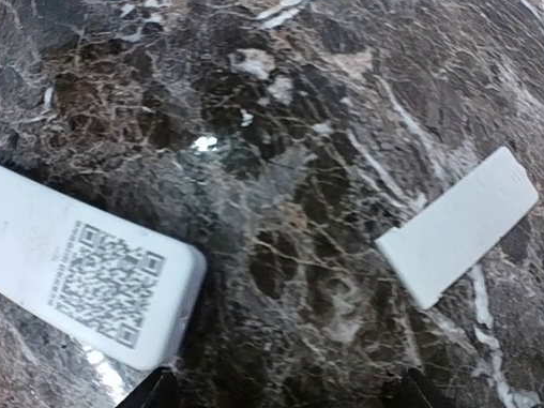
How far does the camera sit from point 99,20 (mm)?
Relative to the camera, point 99,20 sits at a depth of 131 millimeters.
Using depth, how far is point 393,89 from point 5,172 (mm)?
The segment joining point 393,89 and point 5,172 has a length of 133 millimeters.
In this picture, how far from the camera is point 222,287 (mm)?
From the lens, point 222,287 is about 107 millimeters away.
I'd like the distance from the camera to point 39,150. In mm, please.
The distance from the camera to point 39,150 is 118 millimeters.
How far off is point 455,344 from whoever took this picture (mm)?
Looking through the camera, point 455,344 is about 101 millimeters away.
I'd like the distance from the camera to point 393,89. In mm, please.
From the viewpoint of this photo, point 393,89 is 121 millimeters away.
